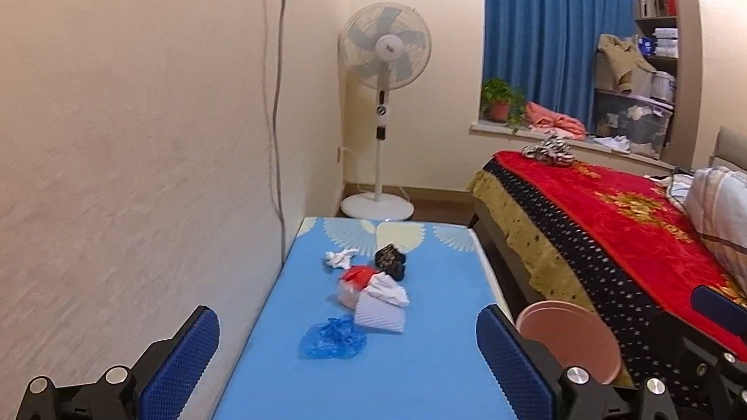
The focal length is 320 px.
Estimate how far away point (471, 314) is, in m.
0.557
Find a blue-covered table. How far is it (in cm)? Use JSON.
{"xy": [401, 394], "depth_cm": 40.6}
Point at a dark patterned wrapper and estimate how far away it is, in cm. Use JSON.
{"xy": [390, 261], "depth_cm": 67.2}
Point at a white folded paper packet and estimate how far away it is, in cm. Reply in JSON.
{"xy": [381, 308], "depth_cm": 54.3}
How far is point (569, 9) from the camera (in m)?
1.796
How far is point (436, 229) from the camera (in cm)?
85.5
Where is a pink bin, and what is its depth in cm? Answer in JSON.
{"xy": [569, 339], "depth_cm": 56.7}
